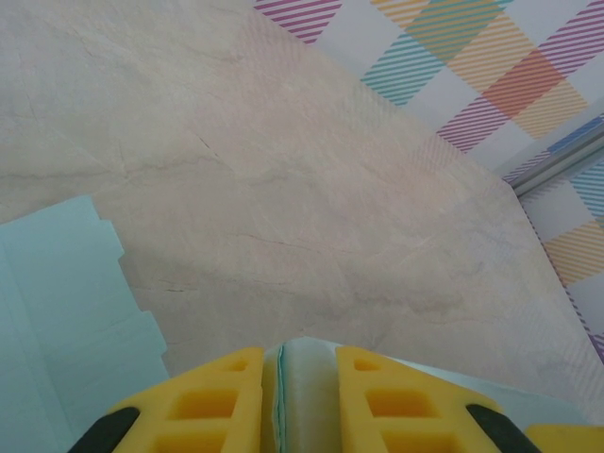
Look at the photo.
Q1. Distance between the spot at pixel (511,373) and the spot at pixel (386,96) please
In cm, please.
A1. 39.5

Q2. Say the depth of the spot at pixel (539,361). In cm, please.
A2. 39.3

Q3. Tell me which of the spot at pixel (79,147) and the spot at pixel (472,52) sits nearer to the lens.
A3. spot at pixel (79,147)

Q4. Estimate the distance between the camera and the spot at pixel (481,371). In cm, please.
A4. 31.9

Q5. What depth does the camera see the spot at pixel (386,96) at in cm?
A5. 54.8

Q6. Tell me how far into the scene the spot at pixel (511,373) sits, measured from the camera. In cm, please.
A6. 34.6

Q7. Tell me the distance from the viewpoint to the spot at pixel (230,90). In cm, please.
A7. 31.3

